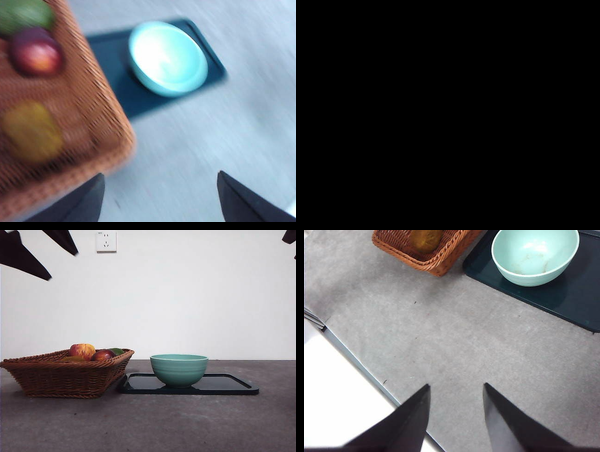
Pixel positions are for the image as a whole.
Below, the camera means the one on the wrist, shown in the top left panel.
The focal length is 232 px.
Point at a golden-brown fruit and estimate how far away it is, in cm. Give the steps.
Location: (29, 132)
Opposite edges: (20, 104), (45, 161)
Apparent size = sqrt((45 - 20)**2 + (161 - 104)**2) = 62 px
Real size ~ 6.6 cm
Distance = focal length * real size / apparent size = 232 * 6.6 / 62 = 24.7 cm
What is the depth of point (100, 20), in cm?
41.1
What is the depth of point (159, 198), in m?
0.321
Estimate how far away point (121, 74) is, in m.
0.377
